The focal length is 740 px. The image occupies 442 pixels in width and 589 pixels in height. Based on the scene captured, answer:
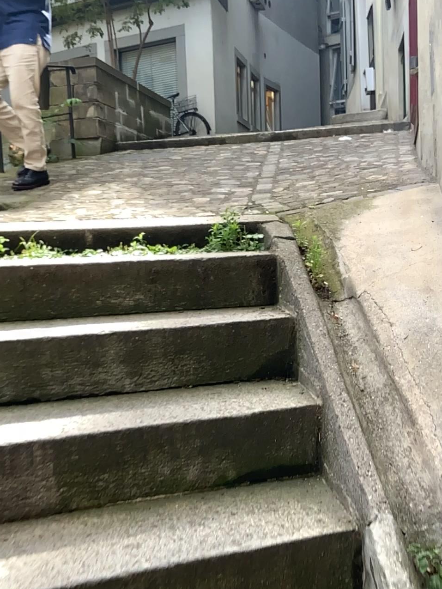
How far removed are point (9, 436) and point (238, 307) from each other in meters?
0.96

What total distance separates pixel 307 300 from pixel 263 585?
0.90 meters

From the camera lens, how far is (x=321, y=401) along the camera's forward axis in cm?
185

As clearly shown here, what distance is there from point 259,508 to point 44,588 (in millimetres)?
509

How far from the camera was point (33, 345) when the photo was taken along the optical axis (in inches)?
75.9

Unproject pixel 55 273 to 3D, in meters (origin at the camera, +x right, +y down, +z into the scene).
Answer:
(-0.50, -0.06, 2.22)

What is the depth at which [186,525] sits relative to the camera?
151 cm

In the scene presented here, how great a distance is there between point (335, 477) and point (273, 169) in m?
2.68

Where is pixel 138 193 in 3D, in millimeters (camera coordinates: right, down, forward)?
(-419, -509, 3756)

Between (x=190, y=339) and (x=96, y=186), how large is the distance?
223 cm

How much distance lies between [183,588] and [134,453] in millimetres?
373

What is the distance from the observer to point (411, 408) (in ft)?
5.66

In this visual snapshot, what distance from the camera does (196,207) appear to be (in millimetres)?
3282

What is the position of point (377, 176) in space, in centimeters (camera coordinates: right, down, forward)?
(73, -55, 349)

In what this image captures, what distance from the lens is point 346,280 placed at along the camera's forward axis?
7.45 feet

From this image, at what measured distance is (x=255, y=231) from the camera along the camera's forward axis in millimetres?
2831

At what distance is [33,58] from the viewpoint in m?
4.43

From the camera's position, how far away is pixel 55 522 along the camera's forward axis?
155 centimetres
